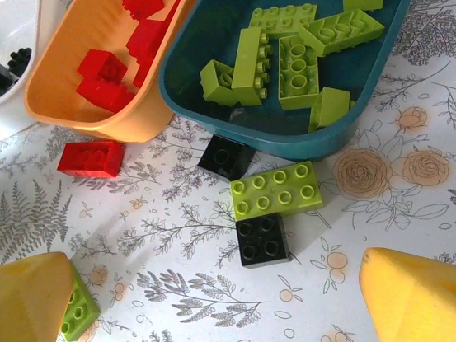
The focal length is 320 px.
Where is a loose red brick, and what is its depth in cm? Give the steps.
Location: (91, 157)
Endpoints: (91, 141), (91, 176)
Size in the image = 176 − 141 = 35 px
Physical size ≈ 3.6 cm
Depth = focal length × physical size ÷ size in the image = 320 × 3.6 ÷ 35 = 32.9 cm
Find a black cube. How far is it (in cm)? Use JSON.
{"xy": [228, 156], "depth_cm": 25.8}
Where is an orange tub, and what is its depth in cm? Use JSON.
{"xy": [110, 120], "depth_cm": 26.3}
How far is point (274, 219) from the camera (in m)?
0.23
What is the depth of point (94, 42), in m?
0.39
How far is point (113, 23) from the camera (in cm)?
41.3
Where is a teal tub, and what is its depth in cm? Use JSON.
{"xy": [300, 140], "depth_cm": 19.2}
